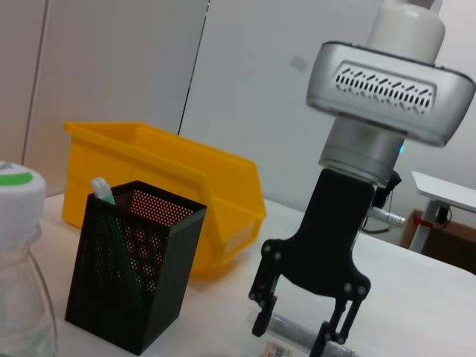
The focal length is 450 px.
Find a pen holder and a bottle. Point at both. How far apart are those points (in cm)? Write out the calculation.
Pen holder: pixel (137, 247), depth ≈ 33.2 cm
Bottle: pixel (27, 321), depth ≈ 15.0 cm
Offset across the image ≈ 0.4 cm
Depth offset = 33.2 - 15.0 = 18.2 cm
Straight-line distance = √(offset across the image² + depth offset²) = √(0.4² + 18.2²) = 18.2 cm
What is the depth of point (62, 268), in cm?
44.0
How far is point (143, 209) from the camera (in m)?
0.404
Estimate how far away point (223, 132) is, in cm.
92.7
